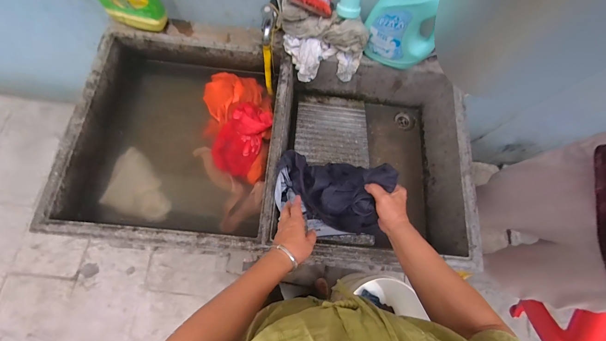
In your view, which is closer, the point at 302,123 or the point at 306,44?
the point at 306,44

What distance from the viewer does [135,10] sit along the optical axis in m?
0.669

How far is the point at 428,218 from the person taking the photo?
0.790 m

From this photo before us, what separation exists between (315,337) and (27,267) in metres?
1.617

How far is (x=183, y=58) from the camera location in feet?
2.515

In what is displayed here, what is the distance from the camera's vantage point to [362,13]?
0.675 meters

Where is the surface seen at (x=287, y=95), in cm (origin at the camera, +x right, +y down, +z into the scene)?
(-4.2, -20.0, 70.5)

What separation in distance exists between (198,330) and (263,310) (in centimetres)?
18.9

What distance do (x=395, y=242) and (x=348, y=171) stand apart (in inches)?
8.23

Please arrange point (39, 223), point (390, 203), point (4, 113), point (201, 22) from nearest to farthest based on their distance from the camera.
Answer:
point (390, 203), point (39, 223), point (201, 22), point (4, 113)

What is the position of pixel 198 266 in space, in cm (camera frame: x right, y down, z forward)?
(-48.7, 44.6, 123.4)

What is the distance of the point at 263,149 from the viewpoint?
730 millimetres

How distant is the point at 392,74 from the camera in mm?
776

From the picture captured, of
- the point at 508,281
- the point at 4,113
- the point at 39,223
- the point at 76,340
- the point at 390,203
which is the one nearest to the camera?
the point at 390,203

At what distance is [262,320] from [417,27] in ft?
2.328

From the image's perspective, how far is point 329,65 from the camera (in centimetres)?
75.7

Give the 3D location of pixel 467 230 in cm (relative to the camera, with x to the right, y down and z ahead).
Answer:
(38.0, 14.0, 61.4)

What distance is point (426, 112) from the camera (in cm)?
86.4

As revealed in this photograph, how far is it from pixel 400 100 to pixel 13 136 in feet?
6.333

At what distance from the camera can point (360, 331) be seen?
0.849 feet

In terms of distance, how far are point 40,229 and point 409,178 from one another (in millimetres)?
945

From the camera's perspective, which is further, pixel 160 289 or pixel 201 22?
pixel 160 289

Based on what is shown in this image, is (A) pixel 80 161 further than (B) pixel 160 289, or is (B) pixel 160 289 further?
(B) pixel 160 289
